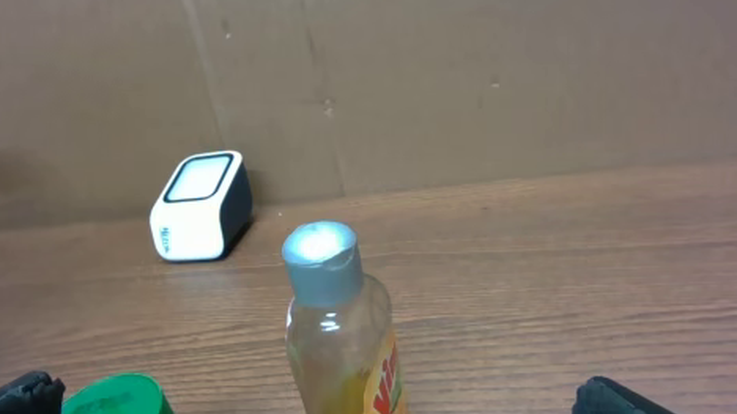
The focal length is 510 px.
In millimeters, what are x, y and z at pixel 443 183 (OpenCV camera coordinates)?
(91, -29, 636)

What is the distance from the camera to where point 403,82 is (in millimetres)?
590

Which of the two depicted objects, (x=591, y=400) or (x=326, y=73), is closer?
(x=591, y=400)

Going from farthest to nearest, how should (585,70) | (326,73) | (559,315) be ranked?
1. (326,73)
2. (585,70)
3. (559,315)

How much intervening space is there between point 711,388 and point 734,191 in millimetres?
275

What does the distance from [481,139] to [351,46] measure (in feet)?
0.601

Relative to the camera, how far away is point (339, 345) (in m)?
0.209

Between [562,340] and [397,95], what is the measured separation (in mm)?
339

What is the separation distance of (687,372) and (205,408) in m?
0.315

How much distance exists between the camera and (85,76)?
65.0 centimetres

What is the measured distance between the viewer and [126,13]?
605mm

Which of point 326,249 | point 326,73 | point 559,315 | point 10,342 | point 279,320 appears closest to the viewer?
point 326,249

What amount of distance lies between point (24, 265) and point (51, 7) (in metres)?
0.339

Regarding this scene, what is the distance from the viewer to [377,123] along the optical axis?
0.617 m

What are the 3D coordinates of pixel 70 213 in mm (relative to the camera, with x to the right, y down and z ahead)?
(-464, 10, 758)

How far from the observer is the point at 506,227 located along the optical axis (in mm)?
519

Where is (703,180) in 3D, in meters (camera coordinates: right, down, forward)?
(0.339, -0.027, 0.541)

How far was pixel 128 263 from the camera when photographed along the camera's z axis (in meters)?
0.597

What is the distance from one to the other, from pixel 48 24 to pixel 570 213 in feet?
2.193

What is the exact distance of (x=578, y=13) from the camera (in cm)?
53.4

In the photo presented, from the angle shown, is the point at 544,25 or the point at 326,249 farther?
the point at 544,25

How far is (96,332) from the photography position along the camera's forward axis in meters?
0.467
